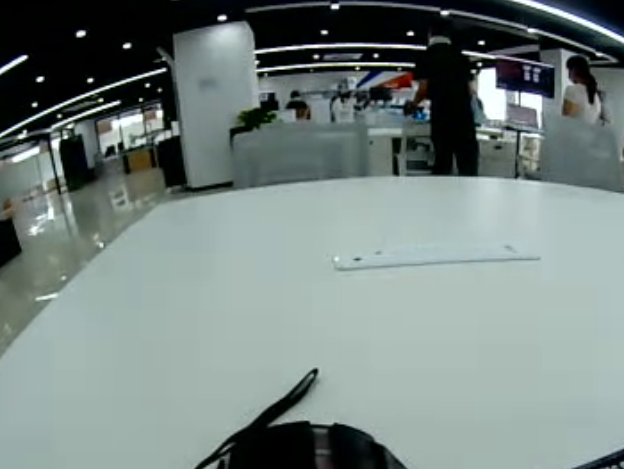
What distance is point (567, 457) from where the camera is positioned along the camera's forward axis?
6.70 inches

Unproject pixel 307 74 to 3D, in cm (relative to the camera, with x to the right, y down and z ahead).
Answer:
(-12.4, -269.0, 590.1)

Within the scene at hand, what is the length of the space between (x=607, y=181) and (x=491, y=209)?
96.6cm

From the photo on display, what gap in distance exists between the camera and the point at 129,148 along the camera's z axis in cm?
559.9

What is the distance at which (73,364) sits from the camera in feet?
1.058

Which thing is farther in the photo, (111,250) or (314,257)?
(111,250)

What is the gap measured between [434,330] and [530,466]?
0.163 metres

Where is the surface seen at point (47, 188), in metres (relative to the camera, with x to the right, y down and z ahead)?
(-4.090, -1.023, 4.877)

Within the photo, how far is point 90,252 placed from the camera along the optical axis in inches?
129.77

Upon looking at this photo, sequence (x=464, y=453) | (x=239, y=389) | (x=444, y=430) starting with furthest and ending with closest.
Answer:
(x=239, y=389) → (x=444, y=430) → (x=464, y=453)

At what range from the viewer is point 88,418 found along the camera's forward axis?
247 millimetres

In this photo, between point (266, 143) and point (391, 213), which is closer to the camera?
point (391, 213)

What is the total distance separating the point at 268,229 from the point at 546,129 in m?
1.195

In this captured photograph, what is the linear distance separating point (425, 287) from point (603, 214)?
0.666 m

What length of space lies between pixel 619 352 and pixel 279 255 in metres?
0.436

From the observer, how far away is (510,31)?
17.180 feet

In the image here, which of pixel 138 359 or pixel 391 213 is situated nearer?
pixel 138 359

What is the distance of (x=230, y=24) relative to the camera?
495.3 centimetres

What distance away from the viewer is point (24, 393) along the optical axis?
282 millimetres

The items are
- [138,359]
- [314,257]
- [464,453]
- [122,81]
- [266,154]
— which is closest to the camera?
[464,453]

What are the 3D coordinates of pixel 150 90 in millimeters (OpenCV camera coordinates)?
(-2670, -2564, 5664)

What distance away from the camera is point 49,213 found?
4543 millimetres

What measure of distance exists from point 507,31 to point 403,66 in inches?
78.91
